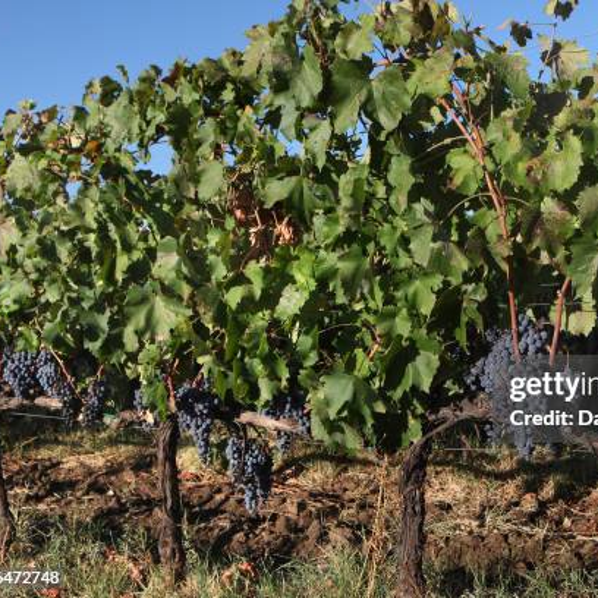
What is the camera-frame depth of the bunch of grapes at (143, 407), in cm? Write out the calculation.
Edges: (134, 387), (154, 429)
Physical span parallel to the image plane ≈ 21.9 cm
Span in pixels = √((154 - 134)² + (429 - 387)²) = 47 px
Focal length ≈ 1040 px
Distance from the camera = focal length × physical span / span in pixels = 1040 × 21.9 / 47 = 484.6 cm
